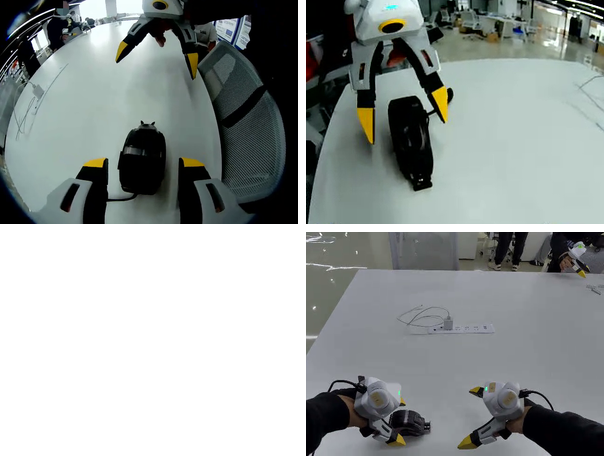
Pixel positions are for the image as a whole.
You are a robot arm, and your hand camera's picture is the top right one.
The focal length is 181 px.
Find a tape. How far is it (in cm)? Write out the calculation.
Position in the image: (411, 140)
Edges: (406, 96), (416, 190)
Span in pixels = √((416 - 406)² + (190 - 96)²) = 95 px
Physical span ≈ 11.8 cm
Depth = focal length × physical span / span in pixels = 181 × 11.8 / 95 = 22.5 cm
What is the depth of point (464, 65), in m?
0.524
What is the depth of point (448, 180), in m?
0.225
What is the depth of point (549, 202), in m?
0.185
